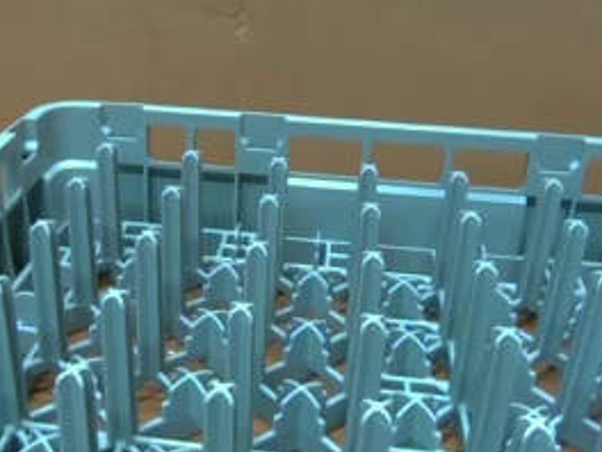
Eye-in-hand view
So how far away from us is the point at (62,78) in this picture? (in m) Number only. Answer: 0.606
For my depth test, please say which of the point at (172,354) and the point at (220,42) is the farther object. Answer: point at (220,42)
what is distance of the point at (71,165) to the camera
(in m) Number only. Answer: 0.480
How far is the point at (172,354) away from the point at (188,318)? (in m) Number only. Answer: 0.029
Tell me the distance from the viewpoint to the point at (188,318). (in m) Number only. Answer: 0.425
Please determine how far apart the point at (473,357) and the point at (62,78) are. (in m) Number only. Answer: 0.417
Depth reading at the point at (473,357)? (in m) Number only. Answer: 0.362
